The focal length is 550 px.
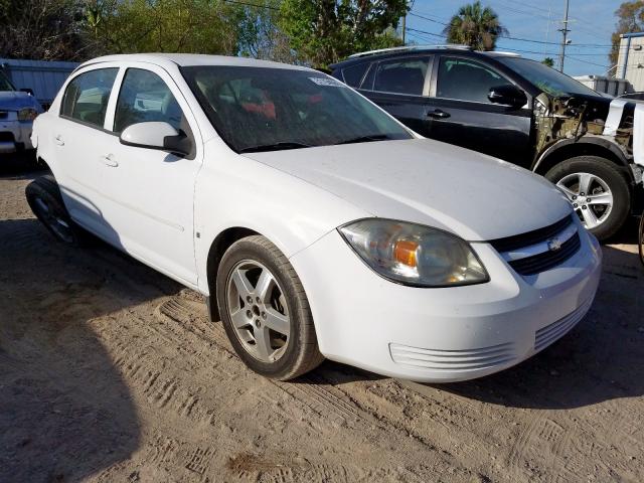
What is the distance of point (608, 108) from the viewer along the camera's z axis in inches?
202

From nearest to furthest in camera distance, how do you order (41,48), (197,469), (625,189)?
1. (197,469)
2. (625,189)
3. (41,48)

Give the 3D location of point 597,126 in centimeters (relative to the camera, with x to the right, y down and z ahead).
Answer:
(253, -106, 508)

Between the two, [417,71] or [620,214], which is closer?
[620,214]

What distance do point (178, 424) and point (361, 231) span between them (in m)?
1.22

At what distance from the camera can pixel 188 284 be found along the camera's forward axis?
3.26 m

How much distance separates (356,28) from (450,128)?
16.2 metres

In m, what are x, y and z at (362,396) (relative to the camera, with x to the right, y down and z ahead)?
(0.20, 0.77, 2.75)

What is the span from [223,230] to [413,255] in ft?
3.41

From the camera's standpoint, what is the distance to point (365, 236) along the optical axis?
91.9 inches

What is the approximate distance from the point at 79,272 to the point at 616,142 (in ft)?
15.5

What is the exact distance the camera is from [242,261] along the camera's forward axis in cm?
277

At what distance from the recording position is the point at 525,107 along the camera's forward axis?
5305 mm

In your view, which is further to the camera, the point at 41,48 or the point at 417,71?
the point at 41,48

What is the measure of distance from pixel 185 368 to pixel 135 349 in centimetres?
40

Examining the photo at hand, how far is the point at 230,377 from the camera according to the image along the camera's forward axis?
2.91 metres

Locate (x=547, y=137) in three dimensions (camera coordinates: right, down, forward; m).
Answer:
(2.15, -0.99, 5.25)

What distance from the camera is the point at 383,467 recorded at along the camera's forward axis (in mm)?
2270

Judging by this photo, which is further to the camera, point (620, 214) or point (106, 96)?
point (620, 214)

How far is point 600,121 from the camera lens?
510 cm

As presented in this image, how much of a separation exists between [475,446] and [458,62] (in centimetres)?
446

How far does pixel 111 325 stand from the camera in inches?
137

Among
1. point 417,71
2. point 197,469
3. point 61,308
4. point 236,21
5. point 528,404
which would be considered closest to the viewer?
point 197,469
